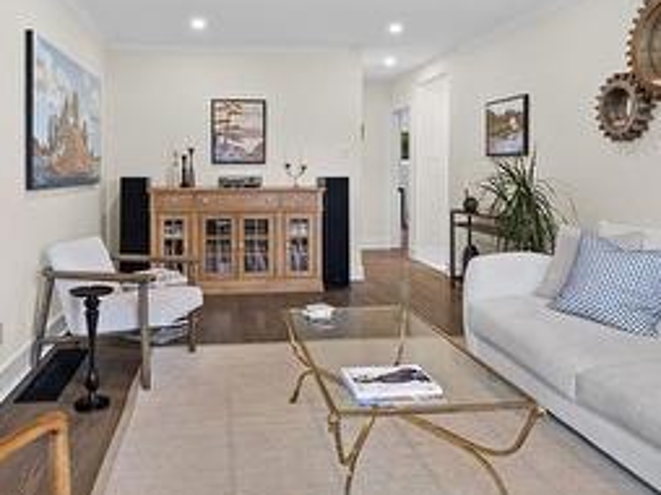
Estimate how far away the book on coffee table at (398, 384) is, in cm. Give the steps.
Edges: (347, 390), (441, 386)
Real span ~ 34.1 cm
Span in pixels = sqrt((441 - 347)**2 + (390 - 386)**2) = 94 px
Focal length ~ 560 px
Distance = focal length * real span / span in pixels = 560 * 34.1 / 94 = 203.1 cm
